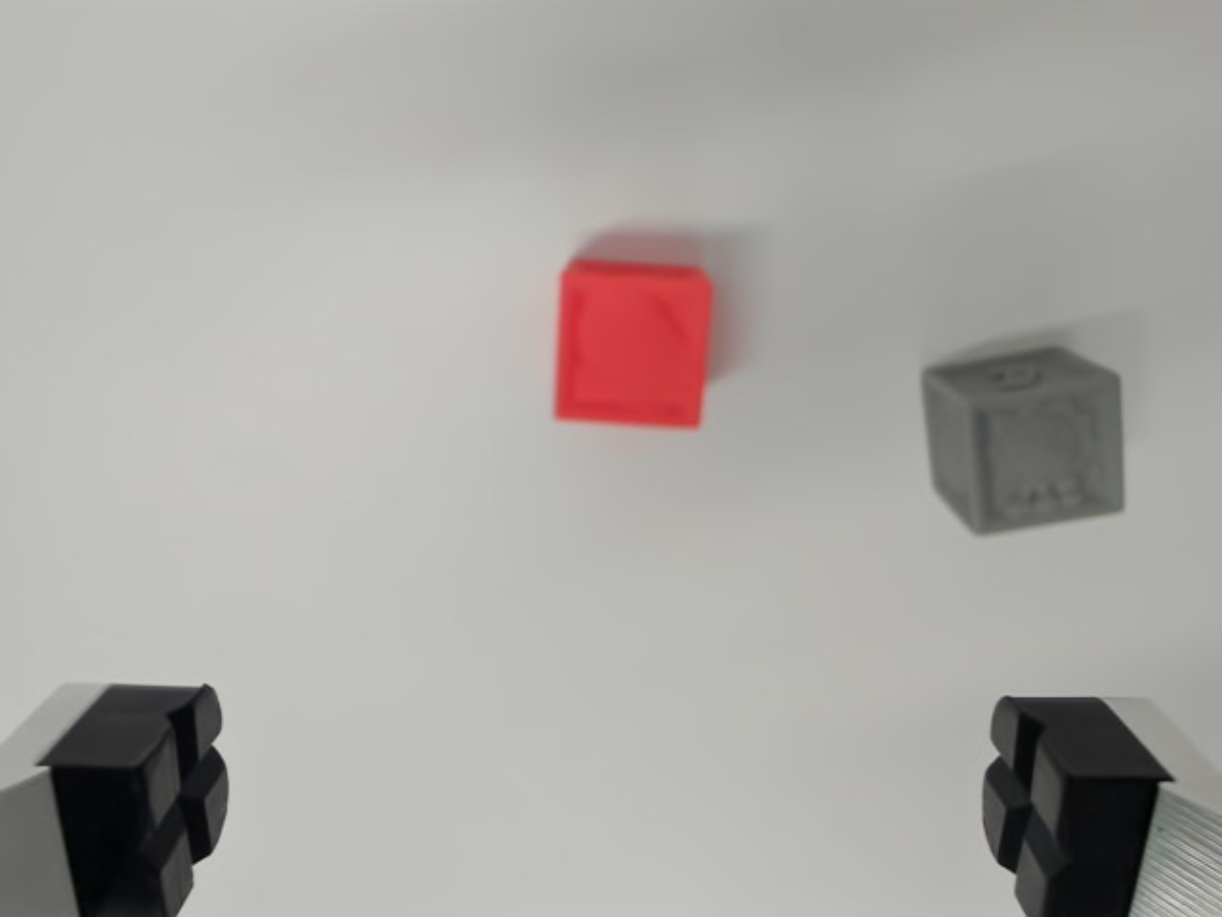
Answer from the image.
### If the photo were rotated 180 degrees, which side of the red cube at x=634, y=319 would the grey cube at x=1024, y=425 be on, left or right?
Left.

### From the viewpoint of someone looking back toward the camera, is the red cube at x=634, y=319 left of the grey cube at x=1024, y=425?
No.

